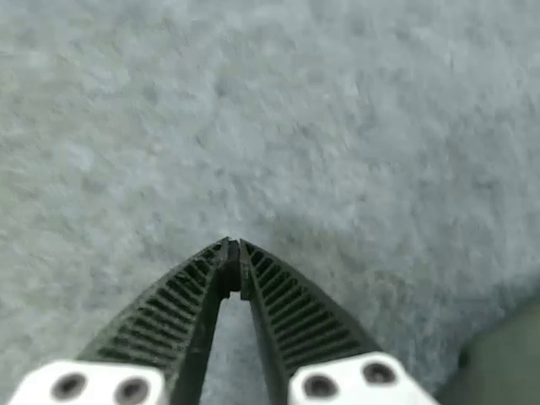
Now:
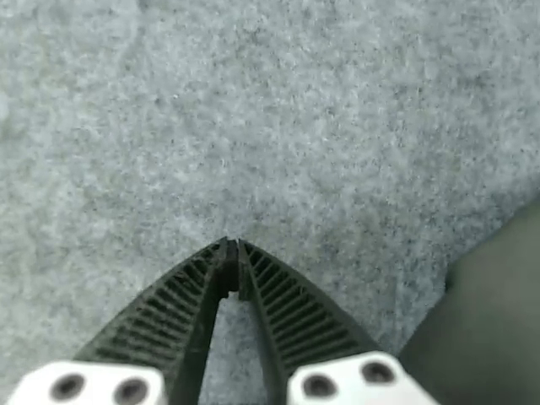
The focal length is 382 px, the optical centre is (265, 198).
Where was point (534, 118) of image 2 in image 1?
[535, 222]
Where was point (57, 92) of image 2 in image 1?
[135, 154]
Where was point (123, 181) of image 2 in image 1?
[179, 236]
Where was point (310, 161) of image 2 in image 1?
[341, 237]
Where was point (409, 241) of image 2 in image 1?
[423, 319]
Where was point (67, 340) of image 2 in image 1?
hidden
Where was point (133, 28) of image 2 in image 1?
[205, 109]
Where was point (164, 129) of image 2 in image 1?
[220, 195]
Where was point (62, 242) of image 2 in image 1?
[119, 283]
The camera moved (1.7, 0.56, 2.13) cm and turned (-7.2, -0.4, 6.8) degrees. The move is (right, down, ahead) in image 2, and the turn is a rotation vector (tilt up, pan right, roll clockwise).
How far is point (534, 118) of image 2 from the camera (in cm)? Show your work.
Same point in image 1: (535, 222)
Lens distortion: small
Without the rotation = (535, 222) rotated by (7.2, 0.4, -6.8) degrees = (539, 141)
Shift in y = 141 - 118 = 23 px
Pixels from centre = 141 - 198 = -57 px
Depth = (focal length × move down - pixels from centre × move ahead) / shift = (382 × 0.56 - (-57) × 2.13) / 23 = (213.92 - (-121.41)) / 23 = 335.33 / 23 = 14.6 cm
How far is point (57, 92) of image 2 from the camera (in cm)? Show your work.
Same point in image 1: (135, 154)
Lens distortion: small
Without the rotation = (135, 154) rotated by (7.2, 0.4, -6.8) degrees = (128, 121)
Shift in x = 128 - 57 = 71 px
Pixels from centre = 128 - 265 = -137 px
Depth = (focal length × move right - pixels from centre × move ahead) / shift = (382 × 1.7 - (-137) × 2.13) / 71 = (649.4 - (-291.81)) / 71 = 941.21 / 71 = 13.3 cm
